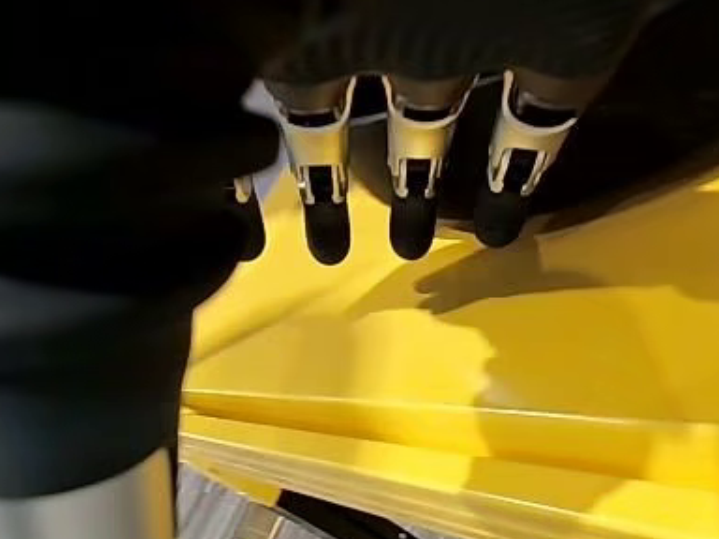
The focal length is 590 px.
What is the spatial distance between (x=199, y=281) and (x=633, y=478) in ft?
0.301

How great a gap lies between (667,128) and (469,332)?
7.7 cm

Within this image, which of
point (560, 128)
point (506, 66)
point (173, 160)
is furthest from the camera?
point (560, 128)

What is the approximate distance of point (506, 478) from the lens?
0.120 m

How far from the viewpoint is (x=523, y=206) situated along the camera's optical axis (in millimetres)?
161

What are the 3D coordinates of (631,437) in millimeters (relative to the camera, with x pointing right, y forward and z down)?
(50, 105, 31)

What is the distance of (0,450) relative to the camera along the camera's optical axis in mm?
57

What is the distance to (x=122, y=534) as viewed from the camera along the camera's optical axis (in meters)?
0.066

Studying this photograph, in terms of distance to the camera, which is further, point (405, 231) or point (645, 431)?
point (405, 231)

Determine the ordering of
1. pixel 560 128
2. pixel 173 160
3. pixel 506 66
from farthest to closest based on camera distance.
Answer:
pixel 560 128 > pixel 506 66 > pixel 173 160

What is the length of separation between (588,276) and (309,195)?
0.078 meters

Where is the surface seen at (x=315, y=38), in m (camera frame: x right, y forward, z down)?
(-0.005, 0.074, -0.026)

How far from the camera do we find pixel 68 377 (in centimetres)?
5.5

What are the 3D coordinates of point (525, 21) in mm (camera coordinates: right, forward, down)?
(22, 82, -32)

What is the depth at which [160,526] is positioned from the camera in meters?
0.070

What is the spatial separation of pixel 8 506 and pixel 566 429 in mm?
96

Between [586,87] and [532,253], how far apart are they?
0.228 feet

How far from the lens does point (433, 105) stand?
0.139 m

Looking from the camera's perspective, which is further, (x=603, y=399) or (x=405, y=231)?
(x=405, y=231)

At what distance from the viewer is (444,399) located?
14.1 cm

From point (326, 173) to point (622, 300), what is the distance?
8.1 centimetres

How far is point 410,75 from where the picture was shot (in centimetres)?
9.4

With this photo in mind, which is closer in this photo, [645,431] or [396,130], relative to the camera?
[645,431]
